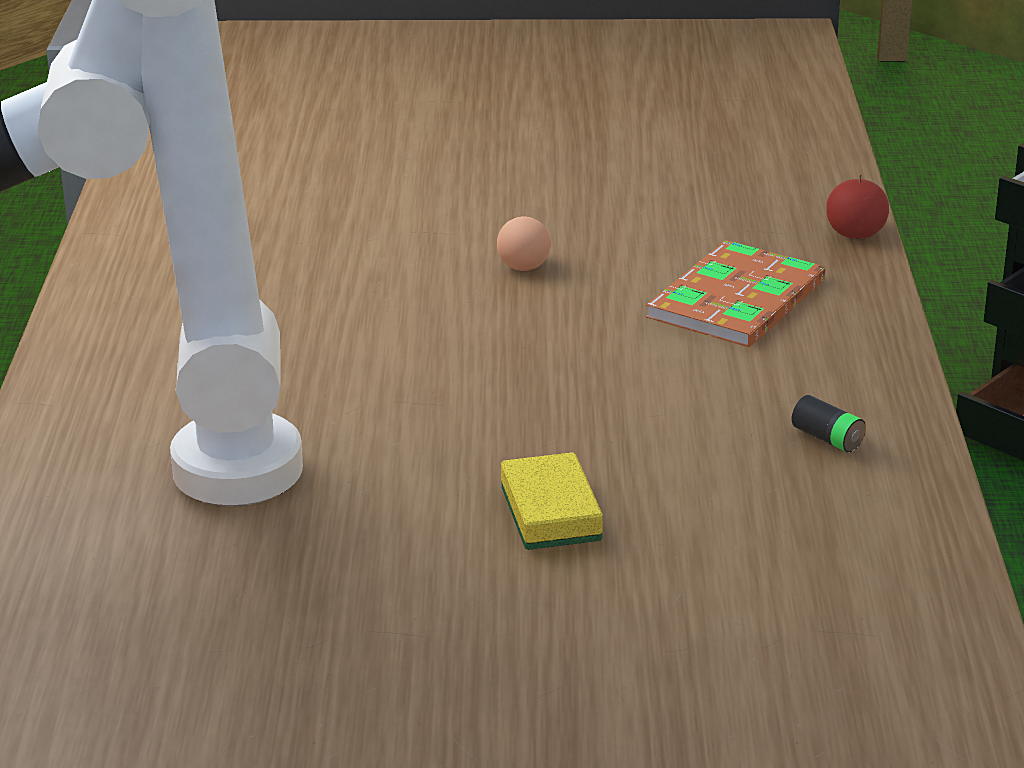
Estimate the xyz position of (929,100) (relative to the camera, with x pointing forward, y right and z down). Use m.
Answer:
(5.031, 0.945, -0.642)

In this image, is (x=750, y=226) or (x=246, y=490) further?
(x=750, y=226)

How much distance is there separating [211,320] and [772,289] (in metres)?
0.65

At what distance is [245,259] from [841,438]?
1.837ft

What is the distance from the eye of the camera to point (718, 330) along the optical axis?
220.6 centimetres

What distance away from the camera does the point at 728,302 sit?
7.354 feet

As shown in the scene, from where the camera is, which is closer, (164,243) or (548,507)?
(548,507)

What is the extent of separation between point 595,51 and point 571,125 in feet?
0.79

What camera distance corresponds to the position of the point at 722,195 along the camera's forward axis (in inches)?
98.14

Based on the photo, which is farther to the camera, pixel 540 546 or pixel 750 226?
pixel 750 226

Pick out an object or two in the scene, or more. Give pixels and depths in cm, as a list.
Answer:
- book (736, 293): 225.8 cm
- ball (523, 243): 230.1 cm

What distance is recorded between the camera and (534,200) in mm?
2485

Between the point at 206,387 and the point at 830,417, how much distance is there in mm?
563

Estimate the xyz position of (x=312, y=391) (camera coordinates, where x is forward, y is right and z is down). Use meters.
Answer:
(2.124, -0.191, 0.007)

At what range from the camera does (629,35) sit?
291.6cm

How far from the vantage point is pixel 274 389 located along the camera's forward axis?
190.4 centimetres

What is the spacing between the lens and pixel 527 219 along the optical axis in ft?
7.59

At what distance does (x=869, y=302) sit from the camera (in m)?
2.27
